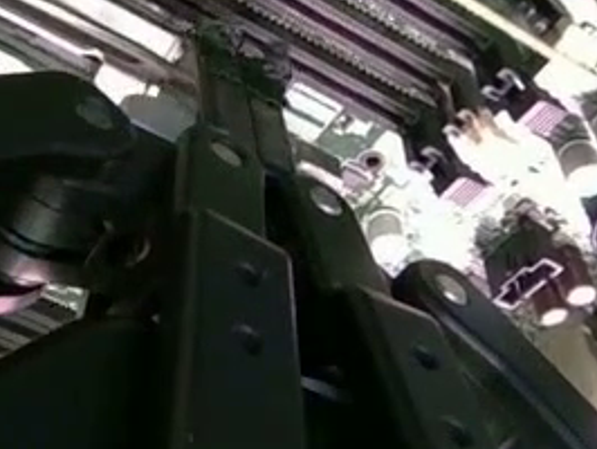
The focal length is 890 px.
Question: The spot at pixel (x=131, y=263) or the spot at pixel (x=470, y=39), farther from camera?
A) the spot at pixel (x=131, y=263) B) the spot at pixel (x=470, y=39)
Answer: B

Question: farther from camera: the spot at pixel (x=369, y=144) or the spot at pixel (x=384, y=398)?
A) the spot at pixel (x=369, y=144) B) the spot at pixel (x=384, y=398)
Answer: A

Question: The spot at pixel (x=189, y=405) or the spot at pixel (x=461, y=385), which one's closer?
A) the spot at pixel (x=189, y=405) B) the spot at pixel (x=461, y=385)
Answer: A

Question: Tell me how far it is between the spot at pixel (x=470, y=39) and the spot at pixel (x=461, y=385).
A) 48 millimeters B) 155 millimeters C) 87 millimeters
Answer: C

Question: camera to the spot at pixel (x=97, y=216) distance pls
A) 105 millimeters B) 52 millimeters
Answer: A

